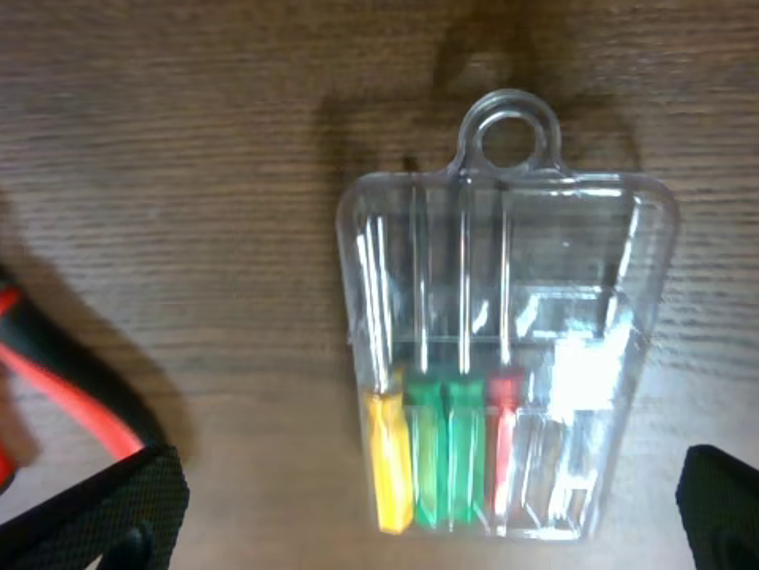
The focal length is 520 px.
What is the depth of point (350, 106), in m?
0.114
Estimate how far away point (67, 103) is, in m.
0.115
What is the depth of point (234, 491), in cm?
18.4
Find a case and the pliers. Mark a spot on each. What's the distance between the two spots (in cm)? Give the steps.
Case: pixel (505, 260), depth ≈ 13.2 cm
Pliers: pixel (19, 334), depth ≈ 13.9 cm
Gap across the image ≈ 13.3 cm
Depth gap = 13.9 - 13.2 = 0.7 cm
Straight-line distance = sqrt(gap across the image^2 + depth gap^2) = sqrt(13.3^2 + 0.7^2) = 13.3 cm
